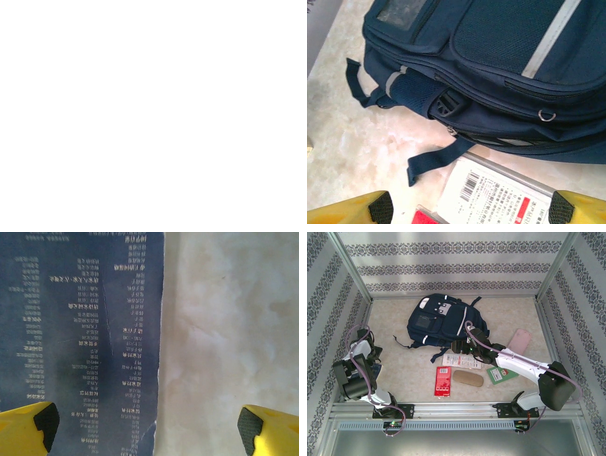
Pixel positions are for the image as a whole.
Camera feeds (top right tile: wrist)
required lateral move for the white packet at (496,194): Right.
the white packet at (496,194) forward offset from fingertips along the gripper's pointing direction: 9.2cm.
